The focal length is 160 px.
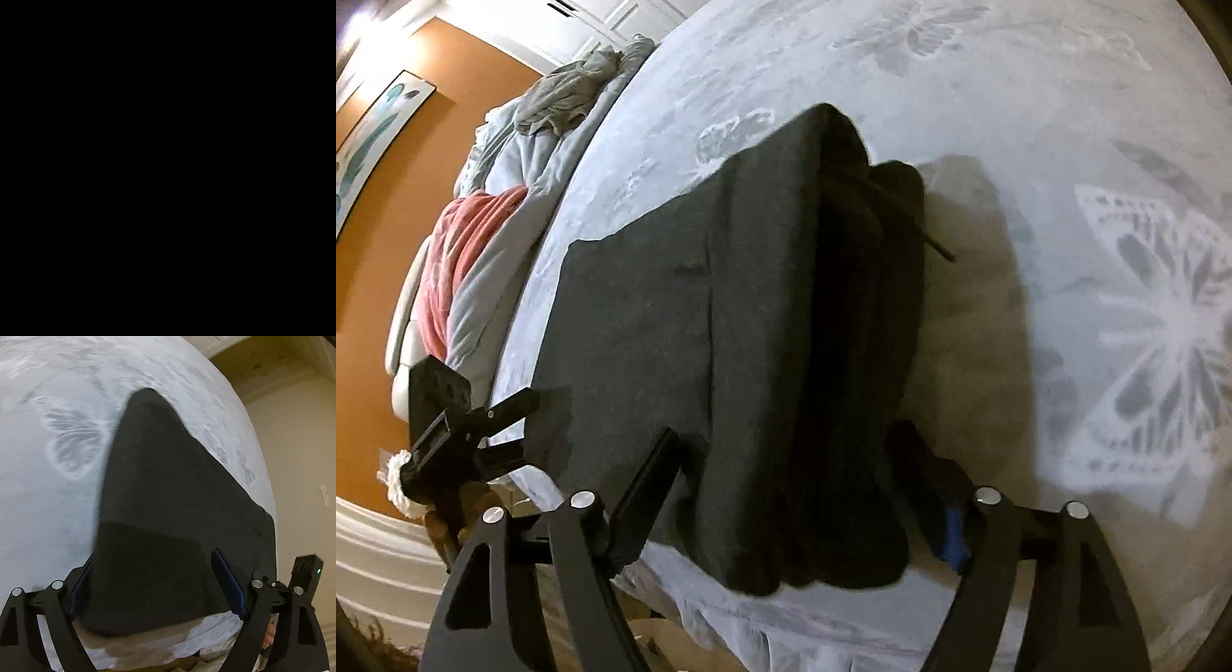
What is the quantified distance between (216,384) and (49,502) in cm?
82.9

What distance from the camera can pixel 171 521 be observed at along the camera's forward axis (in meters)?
0.15

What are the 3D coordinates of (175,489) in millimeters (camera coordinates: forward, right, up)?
(166, 8, 15)

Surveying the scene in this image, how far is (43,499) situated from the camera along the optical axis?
3.41 inches

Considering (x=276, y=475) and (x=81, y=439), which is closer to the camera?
(x=81, y=439)

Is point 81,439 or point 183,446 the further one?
point 183,446

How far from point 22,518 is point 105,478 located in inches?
3.00

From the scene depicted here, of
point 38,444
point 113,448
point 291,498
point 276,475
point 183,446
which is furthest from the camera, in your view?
point 276,475

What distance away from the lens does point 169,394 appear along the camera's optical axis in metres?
0.24

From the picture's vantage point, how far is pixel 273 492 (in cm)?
167.5

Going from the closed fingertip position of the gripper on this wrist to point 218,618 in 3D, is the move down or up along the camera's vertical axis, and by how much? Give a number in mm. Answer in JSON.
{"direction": "down", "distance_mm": 146}

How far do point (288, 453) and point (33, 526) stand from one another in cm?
239.6

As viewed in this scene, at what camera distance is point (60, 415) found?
0.341 feet

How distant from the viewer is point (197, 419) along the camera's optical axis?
0.28 metres

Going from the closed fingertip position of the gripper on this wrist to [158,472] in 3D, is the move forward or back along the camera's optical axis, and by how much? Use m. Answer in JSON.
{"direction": "forward", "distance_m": 0.029}

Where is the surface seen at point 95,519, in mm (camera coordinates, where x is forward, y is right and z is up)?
(112, -54, -12)

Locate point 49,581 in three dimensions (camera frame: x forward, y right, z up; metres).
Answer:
(0.075, -0.079, -0.052)

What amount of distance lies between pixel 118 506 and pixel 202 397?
1.318ft

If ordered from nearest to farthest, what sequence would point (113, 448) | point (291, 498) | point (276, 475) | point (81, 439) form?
point (81, 439) < point (113, 448) < point (291, 498) < point (276, 475)

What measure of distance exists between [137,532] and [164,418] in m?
0.15

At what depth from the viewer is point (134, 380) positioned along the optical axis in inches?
7.40

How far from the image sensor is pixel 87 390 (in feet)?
0.42

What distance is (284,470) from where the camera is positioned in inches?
63.72

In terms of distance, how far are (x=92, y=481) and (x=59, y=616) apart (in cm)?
10.0

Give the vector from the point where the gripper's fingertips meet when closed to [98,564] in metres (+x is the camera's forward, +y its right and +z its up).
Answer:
(-0.036, -0.037, -0.001)

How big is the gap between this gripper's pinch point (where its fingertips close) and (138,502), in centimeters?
4.4
